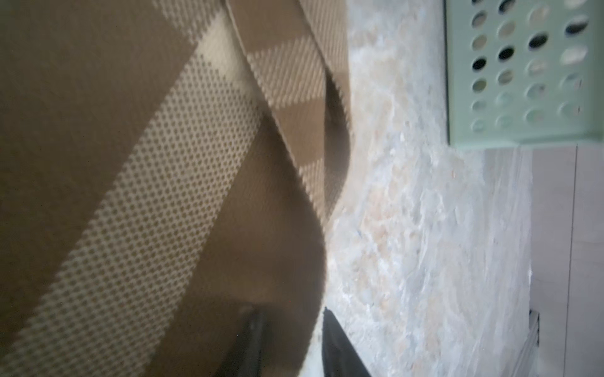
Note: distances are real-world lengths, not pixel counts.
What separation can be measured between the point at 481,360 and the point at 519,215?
218 millimetres

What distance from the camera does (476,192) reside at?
0.229 meters

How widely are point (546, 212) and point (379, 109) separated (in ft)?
1.969

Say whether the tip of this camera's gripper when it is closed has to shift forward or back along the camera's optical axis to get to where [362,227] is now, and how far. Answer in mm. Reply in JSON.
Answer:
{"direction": "forward", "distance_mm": 33}

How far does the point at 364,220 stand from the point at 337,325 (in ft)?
0.210

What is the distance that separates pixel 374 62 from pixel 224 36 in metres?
0.093

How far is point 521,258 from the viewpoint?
1.250 ft

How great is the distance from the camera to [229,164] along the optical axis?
3.08 inches

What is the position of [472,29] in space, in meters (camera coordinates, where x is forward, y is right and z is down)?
(0.175, 0.146, -0.128)

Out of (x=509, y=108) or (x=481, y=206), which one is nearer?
(x=509, y=108)

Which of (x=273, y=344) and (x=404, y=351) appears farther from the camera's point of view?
(x=404, y=351)

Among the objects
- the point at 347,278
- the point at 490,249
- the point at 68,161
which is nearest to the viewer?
the point at 68,161

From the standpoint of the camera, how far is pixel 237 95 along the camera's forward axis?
7.6 centimetres

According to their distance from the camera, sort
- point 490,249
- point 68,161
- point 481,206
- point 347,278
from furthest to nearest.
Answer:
point 490,249, point 481,206, point 347,278, point 68,161

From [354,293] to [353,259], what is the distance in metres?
0.021

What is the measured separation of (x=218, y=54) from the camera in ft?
0.230

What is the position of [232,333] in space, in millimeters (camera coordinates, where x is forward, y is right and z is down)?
(82, -25, 52)

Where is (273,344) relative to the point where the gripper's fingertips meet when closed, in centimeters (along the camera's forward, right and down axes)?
(-0.3, -1.0, 1.2)

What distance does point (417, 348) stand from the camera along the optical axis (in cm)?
17.9

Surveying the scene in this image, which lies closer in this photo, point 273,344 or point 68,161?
point 68,161

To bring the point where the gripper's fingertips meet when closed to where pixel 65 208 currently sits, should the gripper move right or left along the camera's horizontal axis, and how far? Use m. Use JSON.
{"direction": "left", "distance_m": 0.058}

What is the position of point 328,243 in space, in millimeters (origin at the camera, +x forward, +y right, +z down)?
(112, 17, 25)

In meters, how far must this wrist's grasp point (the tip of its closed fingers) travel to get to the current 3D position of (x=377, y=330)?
0.084

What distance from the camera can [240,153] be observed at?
0.081m

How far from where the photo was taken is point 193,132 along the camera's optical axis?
0.228 feet

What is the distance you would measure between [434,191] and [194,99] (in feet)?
0.611

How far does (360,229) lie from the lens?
0.128 metres
